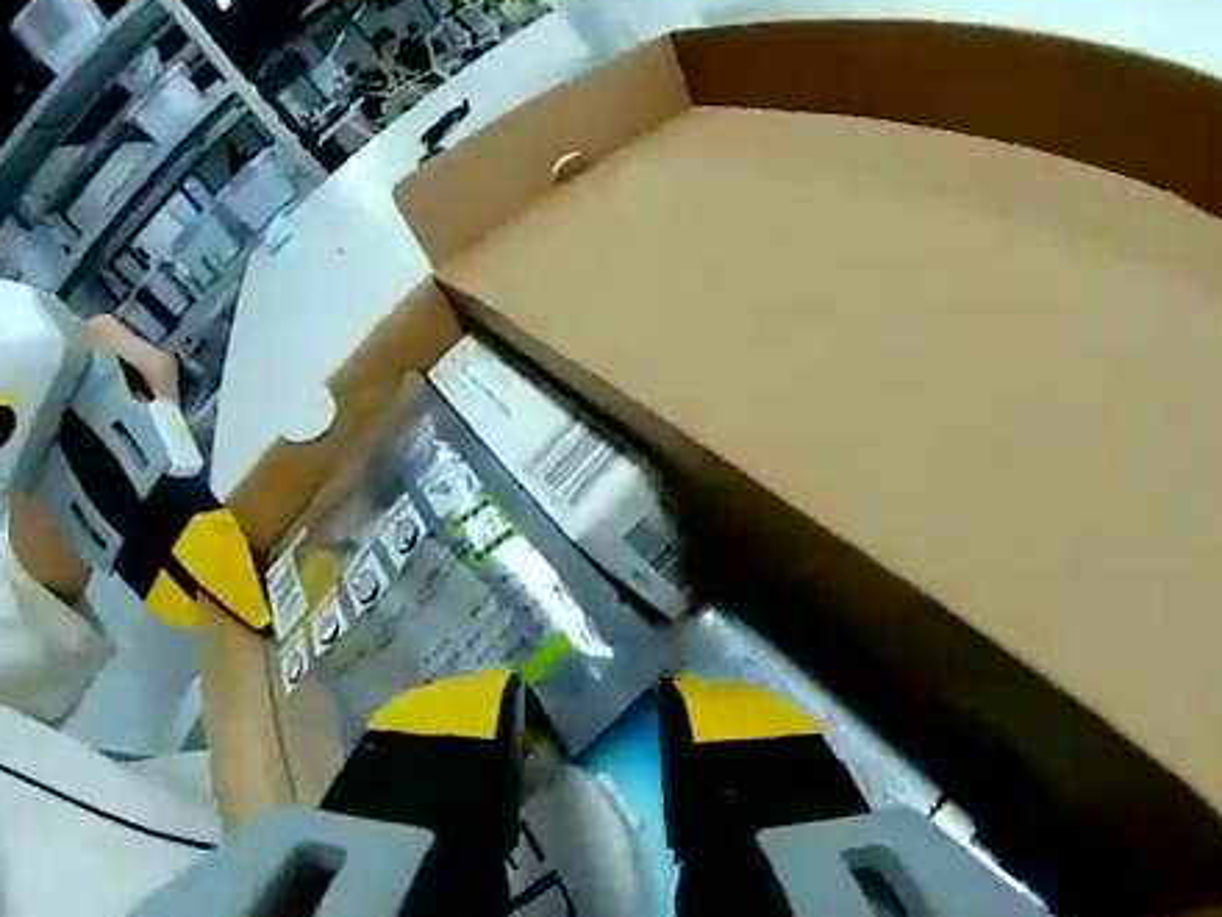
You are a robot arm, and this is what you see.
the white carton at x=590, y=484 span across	2.5 centimetres.
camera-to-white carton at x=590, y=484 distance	14.3 centimetres.
